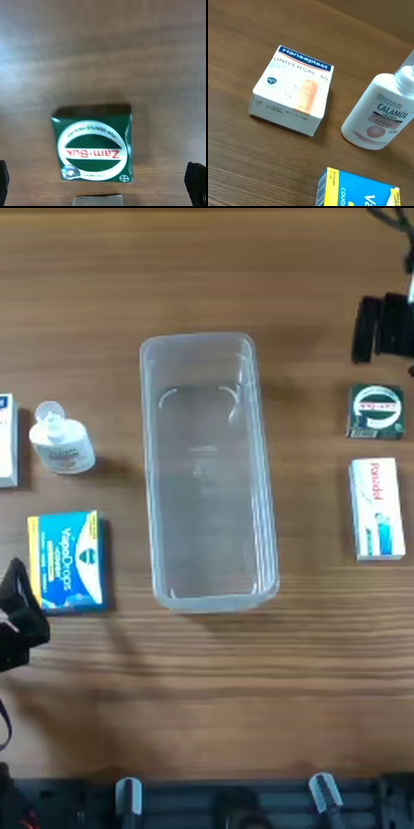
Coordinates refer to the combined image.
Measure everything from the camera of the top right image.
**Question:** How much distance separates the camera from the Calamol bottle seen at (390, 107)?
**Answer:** 0.24 meters

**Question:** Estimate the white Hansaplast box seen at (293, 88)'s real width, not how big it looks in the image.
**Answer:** 0.08 meters

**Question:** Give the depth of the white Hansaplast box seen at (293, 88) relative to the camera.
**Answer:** 0.27 meters

